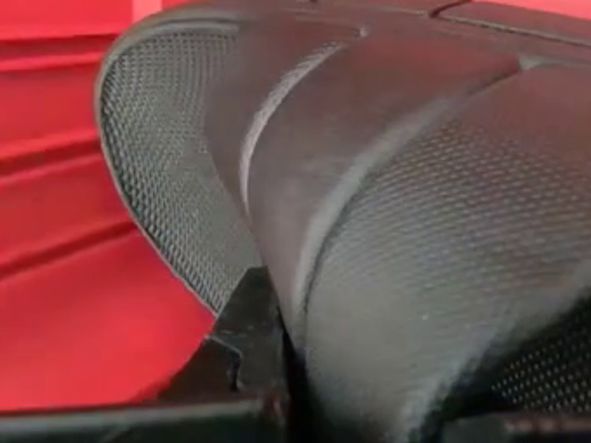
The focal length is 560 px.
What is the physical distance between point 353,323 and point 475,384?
1.6 centimetres

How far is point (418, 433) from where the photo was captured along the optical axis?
57 millimetres

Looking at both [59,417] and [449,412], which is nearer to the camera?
[59,417]

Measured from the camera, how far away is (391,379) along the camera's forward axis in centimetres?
6.4

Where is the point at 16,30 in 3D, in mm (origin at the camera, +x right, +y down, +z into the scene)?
(-75, -51, 142)

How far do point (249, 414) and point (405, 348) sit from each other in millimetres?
32

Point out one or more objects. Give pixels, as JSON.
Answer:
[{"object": "black slide", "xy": [501, 205]}]

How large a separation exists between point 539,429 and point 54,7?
0.158 metres

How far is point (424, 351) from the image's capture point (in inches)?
2.48

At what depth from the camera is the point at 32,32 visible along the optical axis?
0.476 feet

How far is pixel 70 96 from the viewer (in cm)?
16.2

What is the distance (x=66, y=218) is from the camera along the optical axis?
0.172m

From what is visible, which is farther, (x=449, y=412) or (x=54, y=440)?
(x=449, y=412)

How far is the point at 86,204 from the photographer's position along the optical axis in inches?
6.93

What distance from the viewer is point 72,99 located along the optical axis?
16.3 centimetres

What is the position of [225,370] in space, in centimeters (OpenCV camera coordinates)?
(-0.9, 1.8, 6.7)

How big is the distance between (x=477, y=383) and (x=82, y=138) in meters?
0.142
